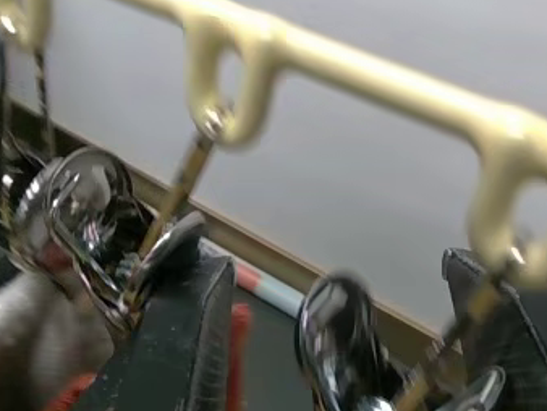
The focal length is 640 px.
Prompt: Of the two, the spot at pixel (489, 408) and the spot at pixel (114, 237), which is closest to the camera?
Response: the spot at pixel (489, 408)

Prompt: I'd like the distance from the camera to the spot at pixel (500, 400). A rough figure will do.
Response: approximately 8 centimeters

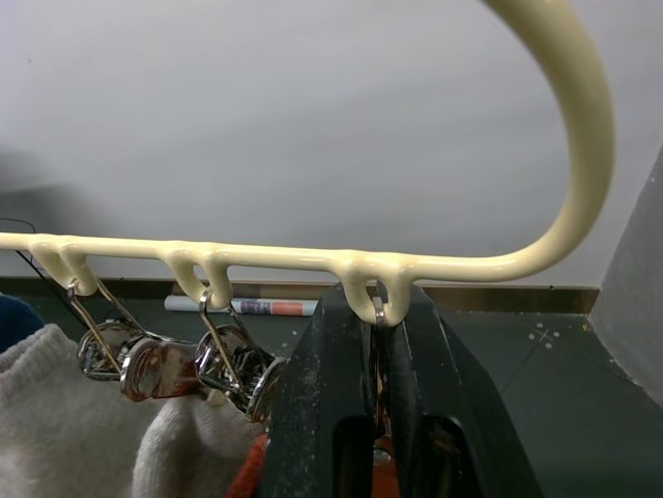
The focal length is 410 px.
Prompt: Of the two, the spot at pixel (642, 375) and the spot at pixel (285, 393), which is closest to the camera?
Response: the spot at pixel (285, 393)

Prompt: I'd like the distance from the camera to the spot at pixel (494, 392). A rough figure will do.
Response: approximately 6 centimeters

